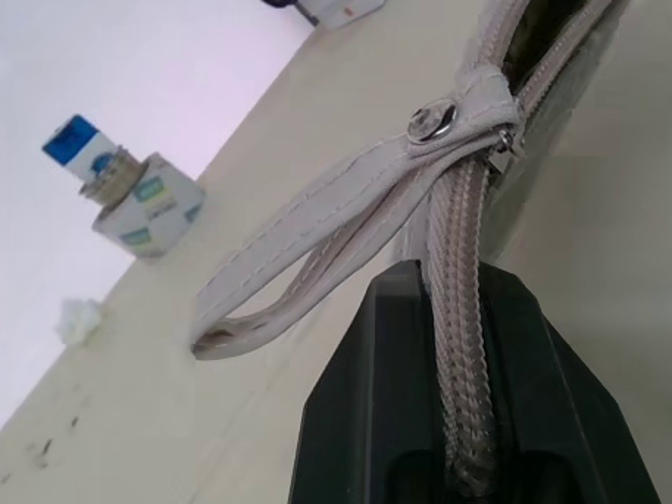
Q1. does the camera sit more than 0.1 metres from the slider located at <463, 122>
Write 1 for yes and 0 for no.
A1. 0

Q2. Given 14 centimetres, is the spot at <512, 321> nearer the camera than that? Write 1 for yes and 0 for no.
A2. 1

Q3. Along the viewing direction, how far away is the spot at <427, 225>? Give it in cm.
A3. 8.2 centimetres

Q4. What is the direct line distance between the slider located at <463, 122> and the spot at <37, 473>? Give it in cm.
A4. 50.5 centimetres

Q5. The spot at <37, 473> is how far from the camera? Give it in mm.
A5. 474 millimetres

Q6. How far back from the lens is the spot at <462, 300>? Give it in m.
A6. 0.071 metres

